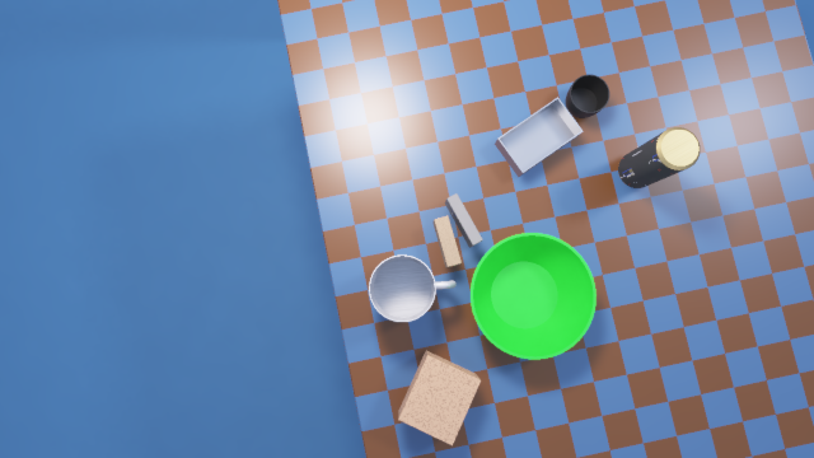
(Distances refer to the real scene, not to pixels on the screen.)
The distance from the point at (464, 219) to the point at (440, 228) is 0.035 metres.
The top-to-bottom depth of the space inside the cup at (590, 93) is 0.038 metres.
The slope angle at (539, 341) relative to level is 57°.
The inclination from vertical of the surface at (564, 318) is 37°.
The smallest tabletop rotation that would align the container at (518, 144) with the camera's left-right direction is 35°.
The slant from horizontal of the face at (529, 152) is 0°.
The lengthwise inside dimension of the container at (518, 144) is 0.100 metres.
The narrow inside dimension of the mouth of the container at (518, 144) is 0.056 metres.
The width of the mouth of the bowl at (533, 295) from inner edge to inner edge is 0.156 metres.
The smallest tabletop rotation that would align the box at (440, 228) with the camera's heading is 16°.
